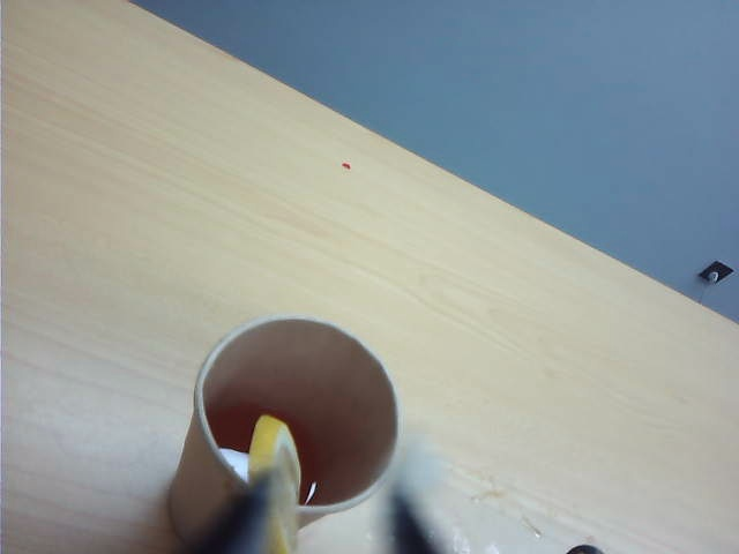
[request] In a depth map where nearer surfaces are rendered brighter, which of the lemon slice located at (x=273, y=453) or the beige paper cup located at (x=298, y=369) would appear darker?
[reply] the beige paper cup
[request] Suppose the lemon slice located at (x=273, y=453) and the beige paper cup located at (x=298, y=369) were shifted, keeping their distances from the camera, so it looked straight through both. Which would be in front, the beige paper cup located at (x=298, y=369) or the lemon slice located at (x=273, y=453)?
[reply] the lemon slice
